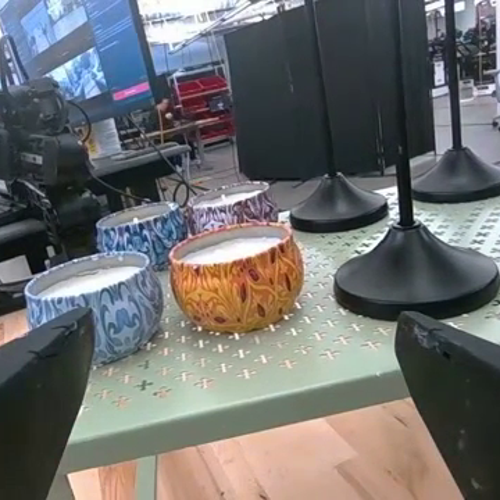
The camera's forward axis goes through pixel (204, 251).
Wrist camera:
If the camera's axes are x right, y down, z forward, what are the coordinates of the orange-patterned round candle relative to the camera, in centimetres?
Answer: [1.2, 0.5, 18.3]
